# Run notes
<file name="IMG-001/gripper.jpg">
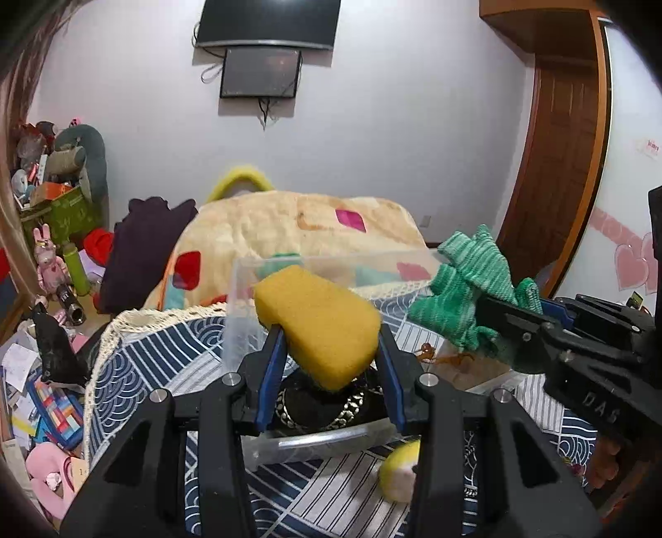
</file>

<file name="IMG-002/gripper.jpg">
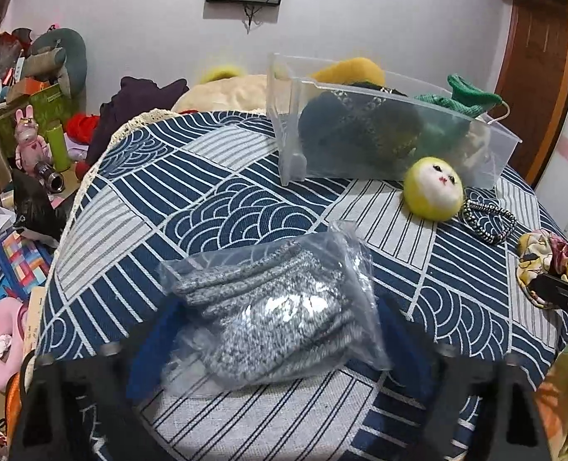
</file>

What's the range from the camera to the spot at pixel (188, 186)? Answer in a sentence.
The depth is 175 millimetres.

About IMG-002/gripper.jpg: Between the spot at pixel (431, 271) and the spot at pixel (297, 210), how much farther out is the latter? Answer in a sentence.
The spot at pixel (297, 210) is farther by 28 millimetres.

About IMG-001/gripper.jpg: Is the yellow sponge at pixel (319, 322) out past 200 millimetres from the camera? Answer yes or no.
no

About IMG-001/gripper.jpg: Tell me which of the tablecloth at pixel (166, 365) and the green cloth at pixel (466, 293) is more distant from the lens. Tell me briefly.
Farther: the tablecloth

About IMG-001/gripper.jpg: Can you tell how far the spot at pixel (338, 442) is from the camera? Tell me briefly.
About 119 millimetres.

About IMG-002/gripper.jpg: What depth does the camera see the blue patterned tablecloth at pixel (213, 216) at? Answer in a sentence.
The blue patterned tablecloth at pixel (213, 216) sits about 154 millimetres away.

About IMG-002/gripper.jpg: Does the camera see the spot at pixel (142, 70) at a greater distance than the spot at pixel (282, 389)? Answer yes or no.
yes

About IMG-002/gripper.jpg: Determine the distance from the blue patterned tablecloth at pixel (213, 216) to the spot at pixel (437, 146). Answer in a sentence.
They're about 179 millimetres apart.

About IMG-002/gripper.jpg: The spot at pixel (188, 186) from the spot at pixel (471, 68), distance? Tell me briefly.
~2317 millimetres

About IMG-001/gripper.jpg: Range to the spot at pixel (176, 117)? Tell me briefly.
Estimated at 999 millimetres.

